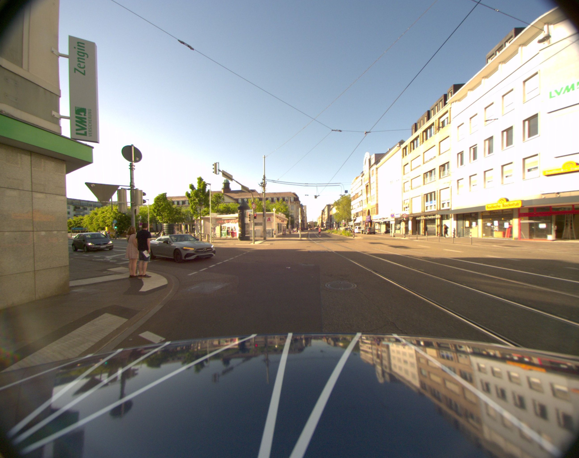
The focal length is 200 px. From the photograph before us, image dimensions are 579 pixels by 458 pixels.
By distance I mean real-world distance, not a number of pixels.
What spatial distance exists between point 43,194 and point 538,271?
14317 mm

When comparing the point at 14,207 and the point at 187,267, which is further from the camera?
the point at 187,267

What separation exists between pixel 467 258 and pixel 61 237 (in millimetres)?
14968

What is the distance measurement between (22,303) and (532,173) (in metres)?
27.7

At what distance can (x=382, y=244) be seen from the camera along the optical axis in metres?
17.3

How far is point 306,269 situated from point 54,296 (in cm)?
693

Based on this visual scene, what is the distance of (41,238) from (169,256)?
575cm

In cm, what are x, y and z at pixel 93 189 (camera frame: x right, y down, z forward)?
(-637, -136, 655)

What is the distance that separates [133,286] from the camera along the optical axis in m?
6.25

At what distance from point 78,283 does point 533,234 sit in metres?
32.9

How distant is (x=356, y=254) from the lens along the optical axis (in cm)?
1184

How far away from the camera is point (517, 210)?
16.8m

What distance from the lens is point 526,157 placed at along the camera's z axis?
16079mm

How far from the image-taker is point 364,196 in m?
61.9

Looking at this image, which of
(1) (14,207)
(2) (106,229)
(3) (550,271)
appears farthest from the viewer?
(2) (106,229)

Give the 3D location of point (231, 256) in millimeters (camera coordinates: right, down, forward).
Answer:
(-3595, 1542, 12470)

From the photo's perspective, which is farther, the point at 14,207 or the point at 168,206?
the point at 168,206

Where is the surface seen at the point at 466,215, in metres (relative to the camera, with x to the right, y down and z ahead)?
(19.59, -1.81, 22.64)

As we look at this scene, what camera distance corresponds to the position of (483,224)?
2023cm

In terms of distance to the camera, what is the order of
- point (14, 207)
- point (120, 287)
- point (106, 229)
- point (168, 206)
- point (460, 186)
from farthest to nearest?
point (106, 229) > point (168, 206) > point (460, 186) > point (120, 287) > point (14, 207)

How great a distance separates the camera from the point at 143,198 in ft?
24.4
